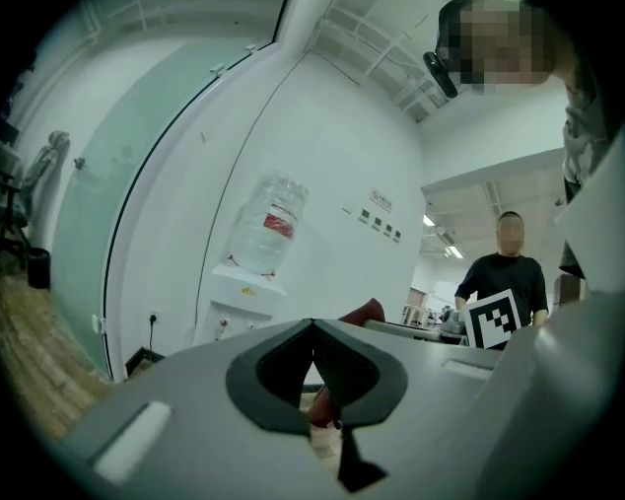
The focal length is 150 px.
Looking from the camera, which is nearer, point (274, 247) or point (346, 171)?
point (274, 247)

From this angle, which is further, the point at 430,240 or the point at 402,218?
the point at 430,240

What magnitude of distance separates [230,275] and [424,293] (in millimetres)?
6345

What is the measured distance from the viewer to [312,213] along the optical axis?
0.880 m

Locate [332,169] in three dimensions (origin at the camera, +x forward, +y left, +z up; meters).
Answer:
(0.924, -0.137, 0.546)

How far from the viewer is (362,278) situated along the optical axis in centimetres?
103.9

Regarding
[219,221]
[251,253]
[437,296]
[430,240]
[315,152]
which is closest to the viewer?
[251,253]

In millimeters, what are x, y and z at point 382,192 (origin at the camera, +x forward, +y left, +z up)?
(1100, -574, 465)

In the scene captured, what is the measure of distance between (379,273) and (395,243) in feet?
1.027

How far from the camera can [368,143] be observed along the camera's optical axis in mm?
1043

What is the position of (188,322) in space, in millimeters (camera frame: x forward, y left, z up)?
(644, 692, -414)

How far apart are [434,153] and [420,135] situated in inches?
16.17

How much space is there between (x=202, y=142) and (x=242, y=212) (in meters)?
0.482

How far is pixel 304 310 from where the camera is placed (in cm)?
88.0

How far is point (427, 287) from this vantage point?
4621mm

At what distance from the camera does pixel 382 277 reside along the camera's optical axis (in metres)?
1.120

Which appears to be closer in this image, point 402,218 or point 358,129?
point 358,129

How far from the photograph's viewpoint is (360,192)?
1012 millimetres

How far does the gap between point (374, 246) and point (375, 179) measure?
52.9 centimetres

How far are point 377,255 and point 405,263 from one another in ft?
1.294

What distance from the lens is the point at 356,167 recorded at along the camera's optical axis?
99.8 centimetres

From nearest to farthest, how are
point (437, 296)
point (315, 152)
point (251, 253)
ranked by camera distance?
point (251, 253) < point (315, 152) < point (437, 296)

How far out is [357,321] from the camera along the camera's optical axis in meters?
0.190
